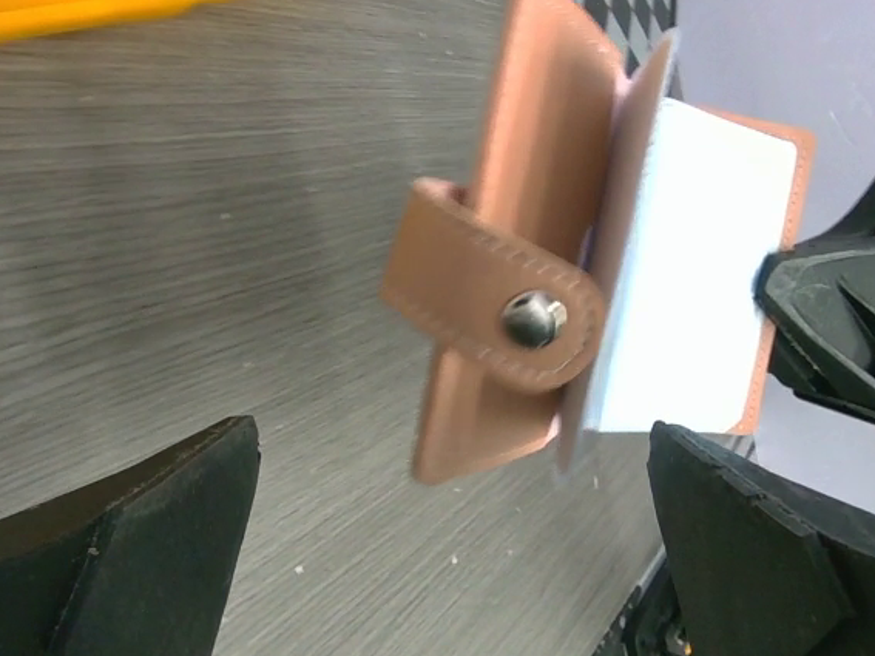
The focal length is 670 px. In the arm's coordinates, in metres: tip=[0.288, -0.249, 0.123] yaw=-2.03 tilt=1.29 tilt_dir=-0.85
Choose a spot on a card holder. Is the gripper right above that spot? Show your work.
Card holder: pixel (542, 148)
Where the gripper would land: (448, 432)
Gap right in the image ≈ 0.001 m
Gap up in the image ≈ 0.061 m
Image right, in the arm's axes = (cos(yaw), sin(yaw)) = (cos(-2.03), sin(-2.03)) = (-0.443, -0.896)
Image up, in the arm's axes = (-sin(yaw), cos(yaw)) = (0.896, -0.443)
Move = gap right × image right + gap up × image up = 0.001 × (-0.443, -0.896) + 0.061 × (0.896, -0.443) = (0.054, -0.028) m
New position = tip + move = (0.288, -0.249) + (0.054, -0.028) = (0.342, -0.277) m
Distance to move = √(0.054² + (-0.028)²) = 0.061 m
Lined up (within 0.02 m)? 0.061 ≥ 0.02, so no
